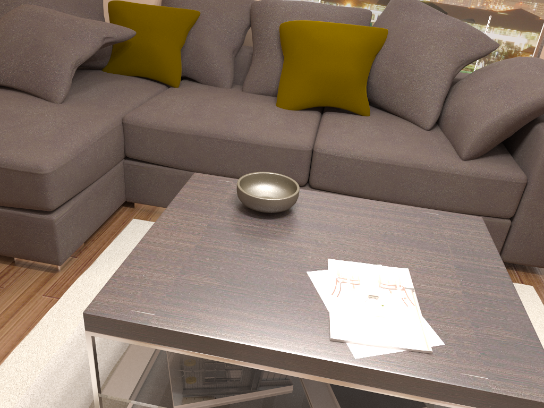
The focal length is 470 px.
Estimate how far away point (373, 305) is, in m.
1.251
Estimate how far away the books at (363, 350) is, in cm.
124.6
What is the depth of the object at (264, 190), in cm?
166.2
